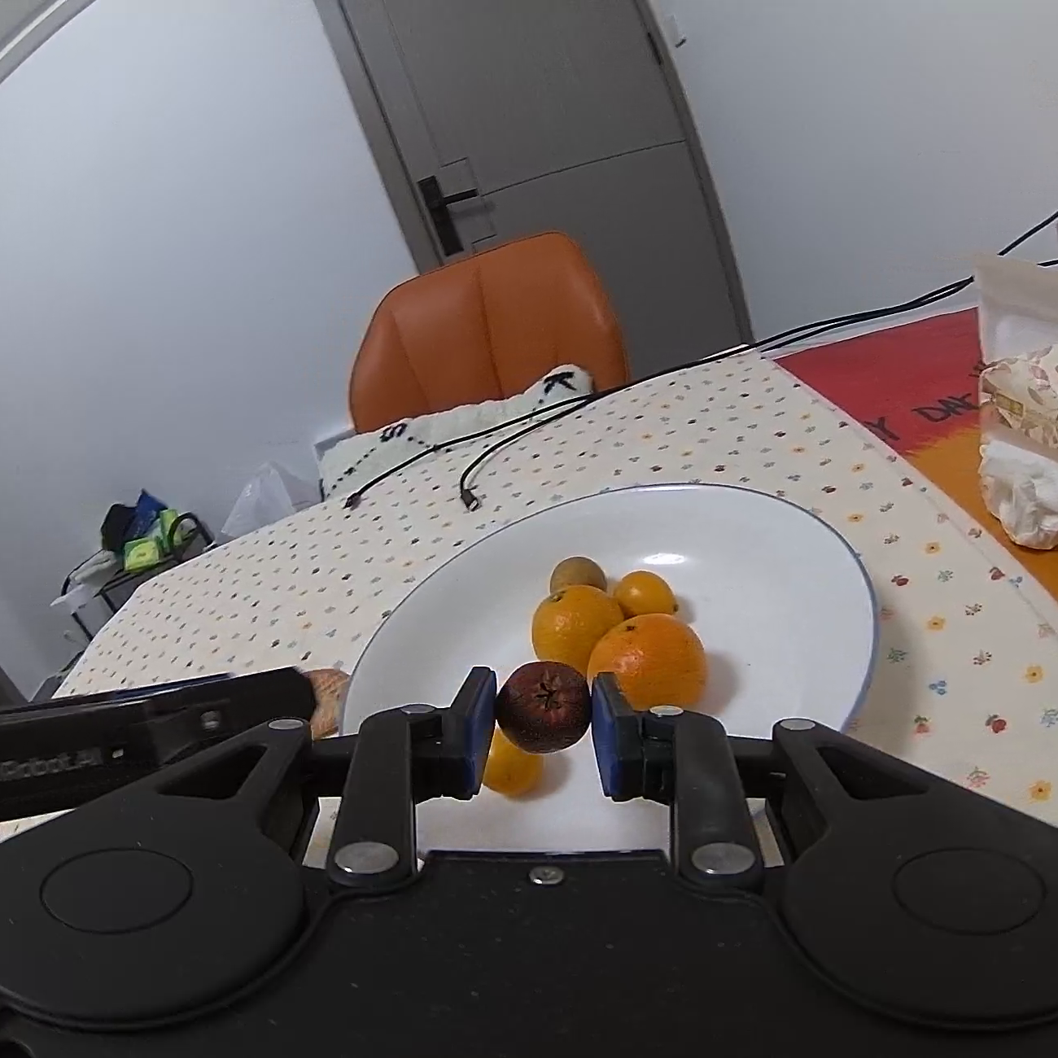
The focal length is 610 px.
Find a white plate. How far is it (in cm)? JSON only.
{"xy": [775, 596], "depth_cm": 23.6}
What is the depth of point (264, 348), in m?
1.63
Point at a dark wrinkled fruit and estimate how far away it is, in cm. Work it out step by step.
Location: (544, 706)
Opposite edges: (543, 662), (543, 753)
Apparent span = 753 − 662 = 91 px
Actual span ≈ 2.0 cm
Distance = focal length × actual span ÷ apparent span = 610 × 2.0 ÷ 91 = 13.4 cm
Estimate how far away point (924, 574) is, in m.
0.23
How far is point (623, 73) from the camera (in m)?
1.35
